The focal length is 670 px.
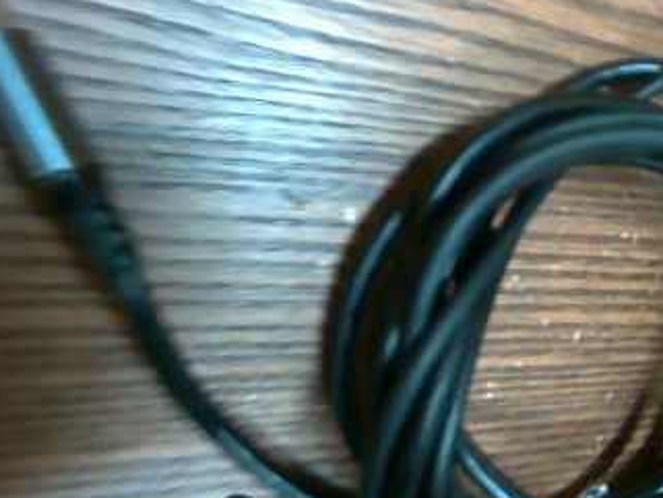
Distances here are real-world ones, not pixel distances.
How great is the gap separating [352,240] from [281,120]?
2.5 cm

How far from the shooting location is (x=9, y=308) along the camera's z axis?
0.11 meters

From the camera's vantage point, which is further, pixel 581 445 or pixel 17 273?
pixel 581 445

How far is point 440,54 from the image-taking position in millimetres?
131

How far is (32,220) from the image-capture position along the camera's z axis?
4.38 inches

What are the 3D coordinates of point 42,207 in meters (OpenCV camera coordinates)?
(-0.044, -0.006, 0.111)

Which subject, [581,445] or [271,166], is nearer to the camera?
[271,166]

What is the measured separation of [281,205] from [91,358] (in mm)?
40

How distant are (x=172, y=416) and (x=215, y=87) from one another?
0.06 m

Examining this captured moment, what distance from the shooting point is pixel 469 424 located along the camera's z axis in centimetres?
13.8

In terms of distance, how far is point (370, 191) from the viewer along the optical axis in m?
0.13

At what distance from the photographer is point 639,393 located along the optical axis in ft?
0.50

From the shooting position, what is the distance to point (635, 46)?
145mm

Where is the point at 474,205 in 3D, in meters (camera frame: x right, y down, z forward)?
(0.024, -0.007, 0.113)

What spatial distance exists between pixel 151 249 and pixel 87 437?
0.03 metres

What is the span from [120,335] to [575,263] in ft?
0.31

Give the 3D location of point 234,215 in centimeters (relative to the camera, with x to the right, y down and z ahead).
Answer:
(-1.6, -0.6, 12.0)

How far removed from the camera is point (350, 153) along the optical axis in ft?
0.41

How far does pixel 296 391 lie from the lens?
125 mm

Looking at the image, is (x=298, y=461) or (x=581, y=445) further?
(x=581, y=445)
